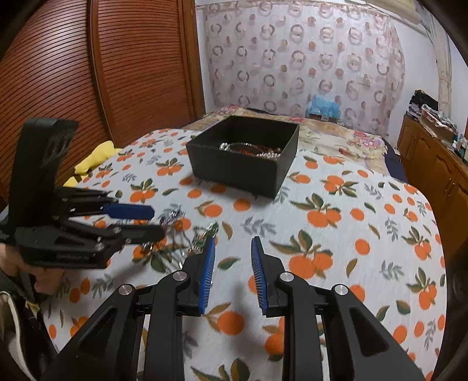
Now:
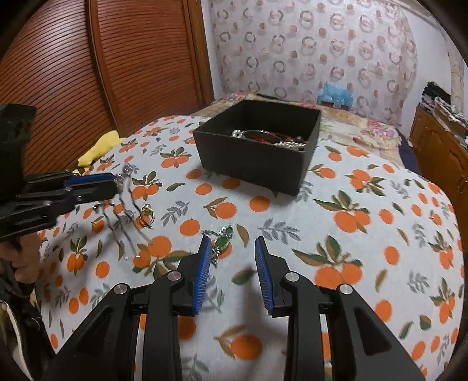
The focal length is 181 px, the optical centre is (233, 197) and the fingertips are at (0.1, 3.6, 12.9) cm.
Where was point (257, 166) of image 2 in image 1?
[240, 173]
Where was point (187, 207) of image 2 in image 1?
[180, 209]
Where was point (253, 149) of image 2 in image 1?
[238, 159]
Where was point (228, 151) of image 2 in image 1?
[216, 161]
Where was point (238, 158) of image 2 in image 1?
[224, 167]
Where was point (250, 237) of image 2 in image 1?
[233, 231]
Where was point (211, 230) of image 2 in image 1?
[200, 226]
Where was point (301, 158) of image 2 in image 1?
[278, 167]
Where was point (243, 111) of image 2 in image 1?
[230, 126]
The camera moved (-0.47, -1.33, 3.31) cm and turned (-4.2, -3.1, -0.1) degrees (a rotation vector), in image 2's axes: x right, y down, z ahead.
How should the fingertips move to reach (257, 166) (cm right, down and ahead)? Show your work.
In image 1: (240, 173)
Lens distortion: small
Corrected for the turn = (240, 173) rotated by (4.2, 3.1, 0.1) degrees = (250, 159)
Parallax in x = 250 - 257 = -7 px, too small to triangulate
Depth ≈ 18.2 cm
Right of the camera = (x - centre x) · depth / focal length = (257 - 233) · 18.2 / 181 = 2.4 cm
Down from the camera = (y - centre y) · depth / focal length = (166 - 197) · 18.2 / 181 = -3.1 cm
Offset = (right, down, depth) - fingertips = (2.4, -3.1, 18.2) - (0.1, 3.6, 12.9) = (2.3, -6.7, 5.3) cm
Between the fingers? no
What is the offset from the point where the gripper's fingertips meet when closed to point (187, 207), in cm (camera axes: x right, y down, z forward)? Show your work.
In image 1: (180, 209)
Lens distortion: too large to triangulate
Depth ≈ 19.3 cm
Right of the camera = (x - centre x) · depth / focal length = (187 - 233) · 19.3 / 181 = -4.9 cm
Down from the camera = (y - centre y) · depth / focal length = (207 - 197) · 19.3 / 181 = 1.1 cm
Offset = (right, down, depth) - fingertips = (-4.9, 1.1, 19.3) - (0.1, 3.6, 12.9) = (-5.0, -2.5, 6.4) cm
Between the fingers? no
